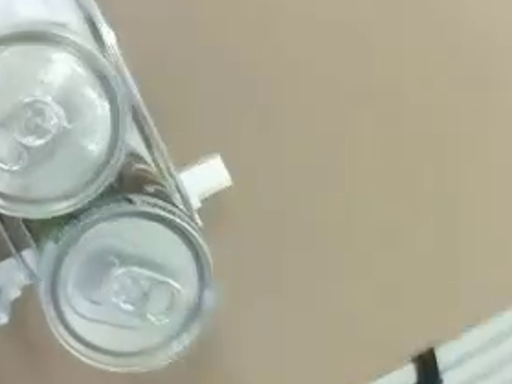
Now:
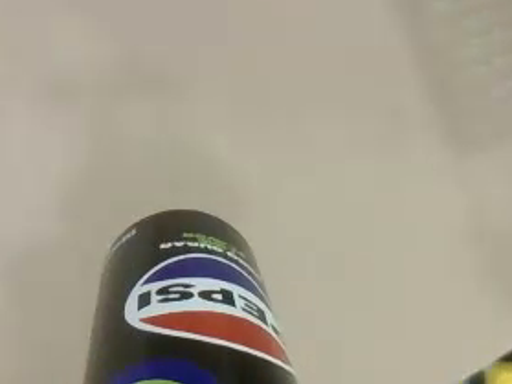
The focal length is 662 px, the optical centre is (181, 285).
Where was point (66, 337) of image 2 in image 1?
[399, 68]
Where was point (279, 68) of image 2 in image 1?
out of view
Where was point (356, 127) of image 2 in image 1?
out of view
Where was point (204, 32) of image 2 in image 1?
out of view
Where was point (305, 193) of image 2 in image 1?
out of view
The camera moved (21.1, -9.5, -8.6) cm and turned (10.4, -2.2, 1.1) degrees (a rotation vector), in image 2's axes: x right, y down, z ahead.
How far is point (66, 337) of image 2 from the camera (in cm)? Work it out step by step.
Same point in image 1: (399, 68)
Lens distortion: too large to triangulate
Depth ≈ 44.3 cm
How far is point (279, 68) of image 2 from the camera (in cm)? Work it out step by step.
Same point in image 1: out of view, so can't triangulate
Depth ≈ 43.4 cm
